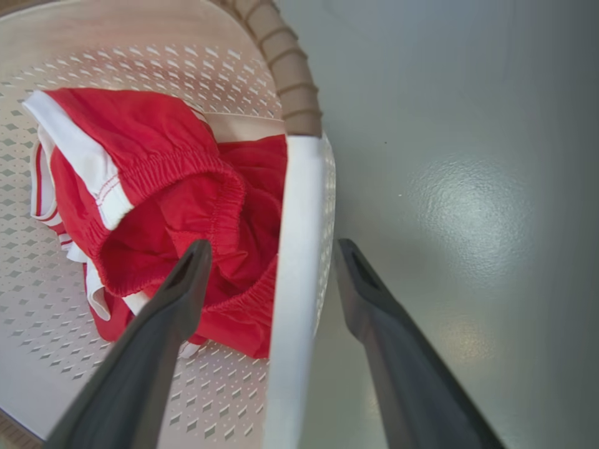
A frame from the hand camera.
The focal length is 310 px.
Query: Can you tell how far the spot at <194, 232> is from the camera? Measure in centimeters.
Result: 16.4 centimeters.
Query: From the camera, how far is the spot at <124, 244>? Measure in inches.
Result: 6.6 inches.
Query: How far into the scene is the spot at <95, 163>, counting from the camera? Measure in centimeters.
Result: 13.9 centimeters.
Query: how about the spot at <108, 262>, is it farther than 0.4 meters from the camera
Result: No.
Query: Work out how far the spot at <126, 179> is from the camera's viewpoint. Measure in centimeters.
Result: 14.0 centimeters.
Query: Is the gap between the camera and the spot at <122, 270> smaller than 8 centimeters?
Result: No.
